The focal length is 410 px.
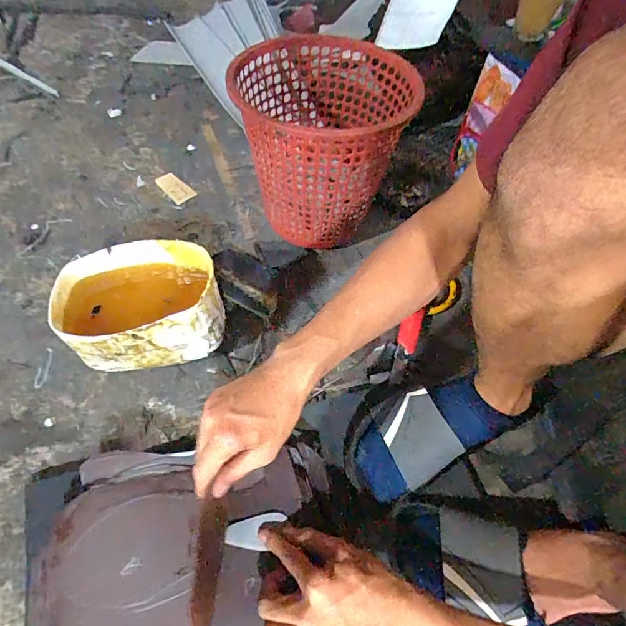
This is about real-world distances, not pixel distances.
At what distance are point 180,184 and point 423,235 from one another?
54.4 cm

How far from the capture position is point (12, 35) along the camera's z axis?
97.4 cm

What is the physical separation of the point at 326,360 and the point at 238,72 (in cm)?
42.6

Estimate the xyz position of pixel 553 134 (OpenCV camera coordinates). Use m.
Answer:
(0.111, -0.082, 0.191)

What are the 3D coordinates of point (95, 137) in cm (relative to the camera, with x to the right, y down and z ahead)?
(-43.7, -35.3, 83.0)

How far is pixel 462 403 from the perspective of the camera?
0.507 meters

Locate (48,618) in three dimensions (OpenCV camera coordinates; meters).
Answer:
(-0.248, 0.287, 0.387)

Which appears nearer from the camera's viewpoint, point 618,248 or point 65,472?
point 618,248

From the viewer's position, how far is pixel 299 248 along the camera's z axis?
68.5 cm

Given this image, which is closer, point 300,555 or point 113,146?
point 300,555

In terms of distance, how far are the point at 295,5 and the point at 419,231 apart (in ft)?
3.410

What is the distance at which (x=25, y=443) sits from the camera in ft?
1.706

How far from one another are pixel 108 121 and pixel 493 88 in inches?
28.97

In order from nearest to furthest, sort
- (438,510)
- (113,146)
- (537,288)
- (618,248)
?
(618,248) → (537,288) → (438,510) → (113,146)

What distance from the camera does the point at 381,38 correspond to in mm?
710

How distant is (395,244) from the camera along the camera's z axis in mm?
406

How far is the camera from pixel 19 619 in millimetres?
431

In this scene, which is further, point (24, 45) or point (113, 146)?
point (24, 45)

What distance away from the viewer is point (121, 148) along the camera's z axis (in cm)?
81.6

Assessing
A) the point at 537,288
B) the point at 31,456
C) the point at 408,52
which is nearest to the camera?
the point at 537,288

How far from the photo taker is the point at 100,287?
20.93 inches

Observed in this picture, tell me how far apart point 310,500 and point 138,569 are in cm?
18.4

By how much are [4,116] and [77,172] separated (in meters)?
0.263
